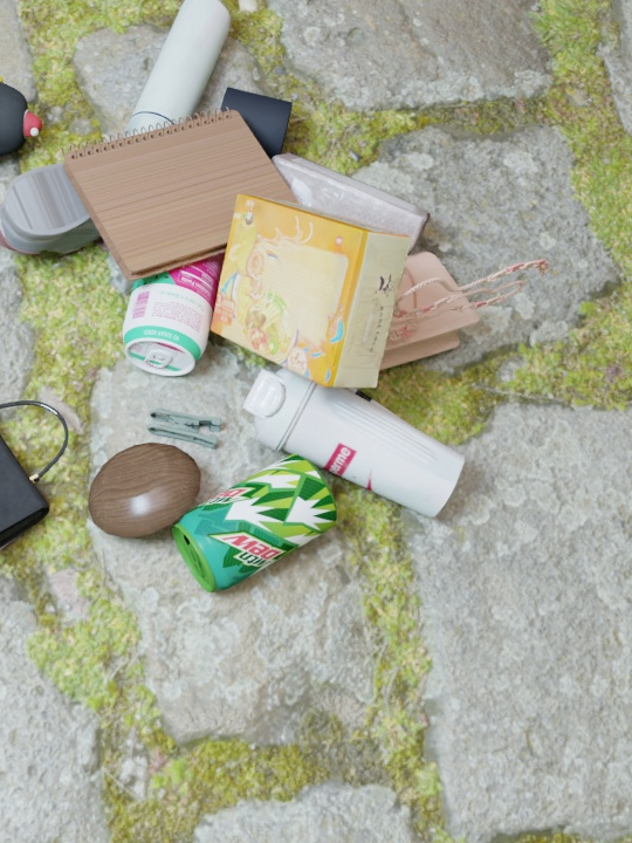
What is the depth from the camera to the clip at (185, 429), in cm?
110.8
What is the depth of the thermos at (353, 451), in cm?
107.7
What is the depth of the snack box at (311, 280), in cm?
103.2
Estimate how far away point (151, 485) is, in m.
1.031
